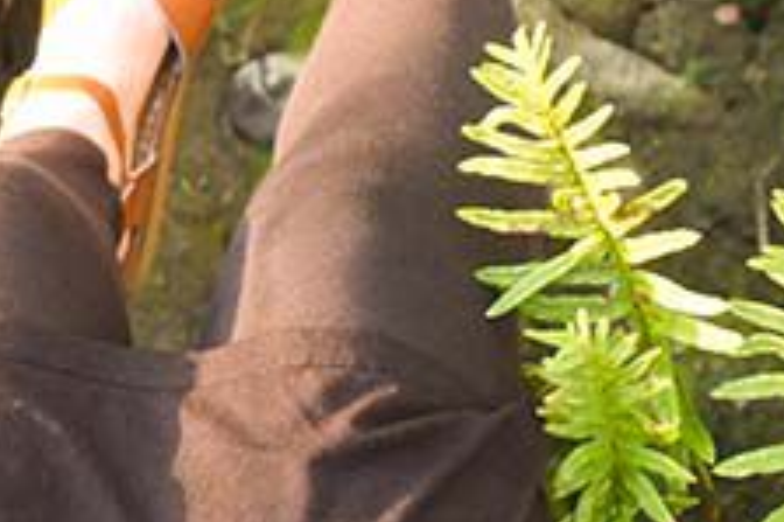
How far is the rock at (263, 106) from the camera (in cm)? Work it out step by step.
Opposite edges: (285, 51), (248, 145)
Real size ≈ 12.4 cm
Size in pixels = √((285 - 248)² + (145 - 51)²) = 101 px
Focal length ≈ 2420 px
Distance from the camera = focal length · real size / size in pixels = 2420 · 12.4 / 101 = 297.1 cm
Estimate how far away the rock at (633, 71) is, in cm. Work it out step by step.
Opposite edges: (546, 23), (706, 110)
Real size ≈ 21.8 cm
Size in pixels = √((706 - 546)² + (110 - 23)²) = 182 px
Distance from the camera = focal length · real size / size in pixels = 2420 · 21.8 / 182 = 289.9 cm
